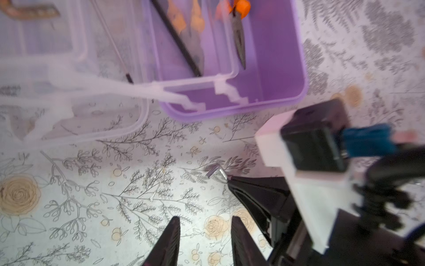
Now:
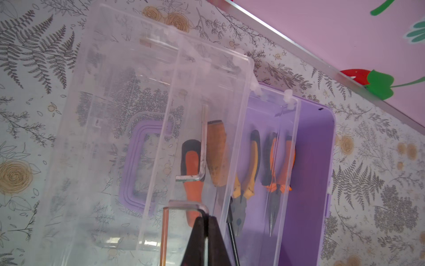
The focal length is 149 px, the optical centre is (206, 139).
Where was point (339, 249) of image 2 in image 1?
[332, 81]
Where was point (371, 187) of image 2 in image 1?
[351, 5]
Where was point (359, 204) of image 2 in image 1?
[342, 27]
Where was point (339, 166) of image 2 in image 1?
out of view
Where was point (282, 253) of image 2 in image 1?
[262, 90]
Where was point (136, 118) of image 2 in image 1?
out of view
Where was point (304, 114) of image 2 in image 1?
out of view
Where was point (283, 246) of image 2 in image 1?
[260, 82]
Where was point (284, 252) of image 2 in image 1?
[264, 85]
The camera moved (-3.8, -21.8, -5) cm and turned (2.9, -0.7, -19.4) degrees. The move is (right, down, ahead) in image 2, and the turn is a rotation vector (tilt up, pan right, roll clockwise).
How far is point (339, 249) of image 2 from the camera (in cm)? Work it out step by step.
Same point in image 1: (332, 81)
Lens distortion: small, but non-square pixels can throw off triangulation
Depth by eye ≈ 31.0 cm
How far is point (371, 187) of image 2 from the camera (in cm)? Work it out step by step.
Same point in image 1: (351, 5)
Lens distortion: small, but non-square pixels can throw off triangulation
Depth by eye ≈ 33.7 cm
